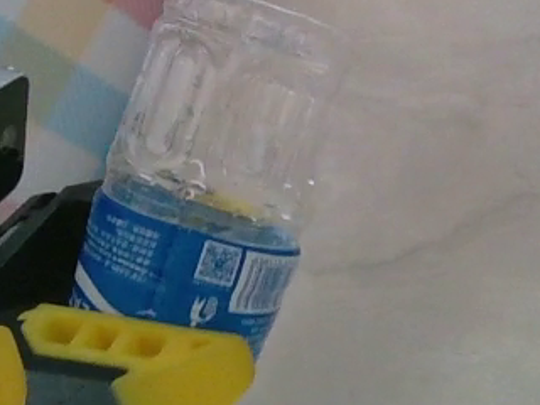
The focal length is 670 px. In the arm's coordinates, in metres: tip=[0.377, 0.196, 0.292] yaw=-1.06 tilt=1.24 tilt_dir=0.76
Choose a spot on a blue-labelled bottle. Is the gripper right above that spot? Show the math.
Blue-labelled bottle: at (203, 198)
Going straight down, the gripper lands: right of the image
Gap right in the image ≈ -0.080 m
Gap up in the image ≈ 0.076 m
Image right, in the arm's axes = (cos(yaw), sin(yaw)) = (cos(-1.06), sin(-1.06)) = (0.489, -0.872)
Image up, in the arm's axes = (-sin(yaw), cos(yaw)) = (0.872, 0.489)
Move = gap right × image right + gap up × image up = -0.080 × (0.489, -0.872) + 0.076 × (0.872, 0.489) = (0.027, 0.107) m
Goal = tip + move = (0.377, 0.196) + (0.027, 0.107) = (0.404, 0.303) m
Length of the move = √(0.027² + 0.107²) = 0.110 m
Lined up (within 0.02 m)? 0.110 ≥ 0.02, so no
